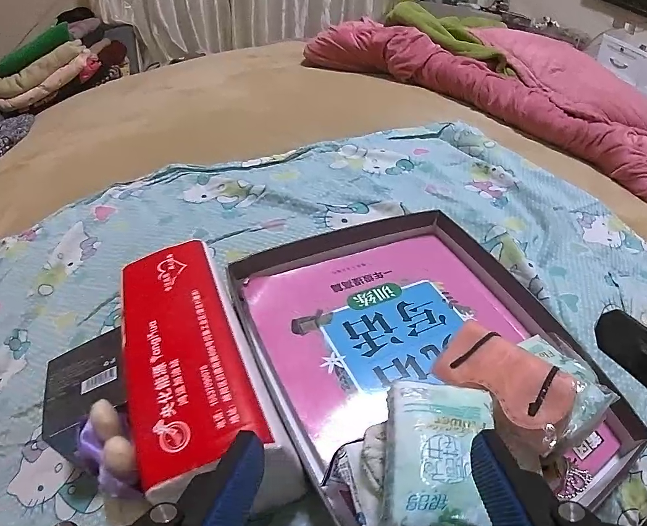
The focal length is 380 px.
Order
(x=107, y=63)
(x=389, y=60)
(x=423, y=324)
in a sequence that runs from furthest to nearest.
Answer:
1. (x=107, y=63)
2. (x=389, y=60)
3. (x=423, y=324)

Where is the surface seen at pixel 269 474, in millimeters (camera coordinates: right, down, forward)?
(-30, 103, 166)

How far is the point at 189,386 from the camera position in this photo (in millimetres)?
176

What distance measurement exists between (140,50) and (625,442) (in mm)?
2918

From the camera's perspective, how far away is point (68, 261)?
1.330 feet

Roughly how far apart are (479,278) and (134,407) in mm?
313

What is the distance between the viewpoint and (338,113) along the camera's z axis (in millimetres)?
716

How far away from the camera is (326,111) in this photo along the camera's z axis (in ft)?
2.395

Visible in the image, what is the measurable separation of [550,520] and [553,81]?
100.2 centimetres

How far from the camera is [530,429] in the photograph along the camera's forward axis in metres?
0.152

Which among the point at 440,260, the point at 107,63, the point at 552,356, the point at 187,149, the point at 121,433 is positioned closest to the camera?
the point at 121,433

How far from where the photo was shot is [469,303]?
12.65 inches

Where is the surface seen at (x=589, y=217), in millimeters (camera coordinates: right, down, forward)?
(365, -82, 435)

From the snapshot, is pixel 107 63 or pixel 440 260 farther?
pixel 107 63

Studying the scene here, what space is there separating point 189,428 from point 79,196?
534 mm

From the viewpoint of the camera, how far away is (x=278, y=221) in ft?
1.427

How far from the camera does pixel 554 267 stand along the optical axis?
36.7 cm

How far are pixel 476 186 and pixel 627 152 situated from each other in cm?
37.7

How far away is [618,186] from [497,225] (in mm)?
405

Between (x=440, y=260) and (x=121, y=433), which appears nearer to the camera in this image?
(x=121, y=433)

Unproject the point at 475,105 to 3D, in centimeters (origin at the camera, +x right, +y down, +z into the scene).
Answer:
(33.5, -38.6, 78.8)

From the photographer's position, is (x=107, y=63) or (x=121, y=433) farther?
(x=107, y=63)

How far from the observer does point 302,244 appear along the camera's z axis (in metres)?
0.347
